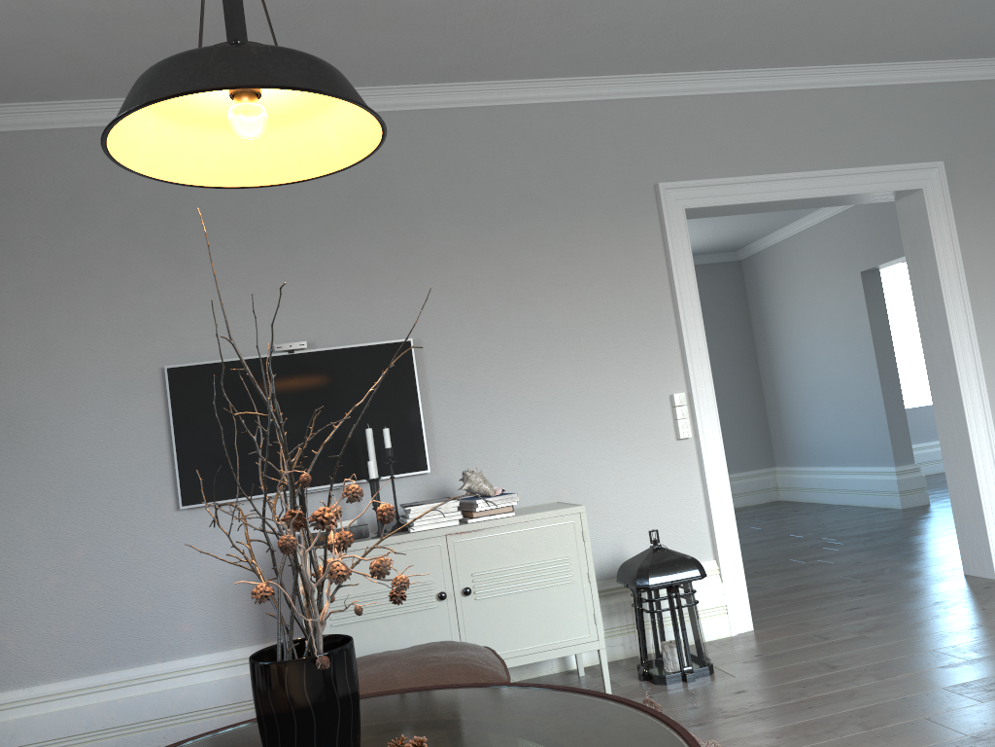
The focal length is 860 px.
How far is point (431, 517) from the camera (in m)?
3.509
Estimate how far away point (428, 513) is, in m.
3.500
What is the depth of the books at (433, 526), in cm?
351.5
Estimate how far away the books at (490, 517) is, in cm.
356.1
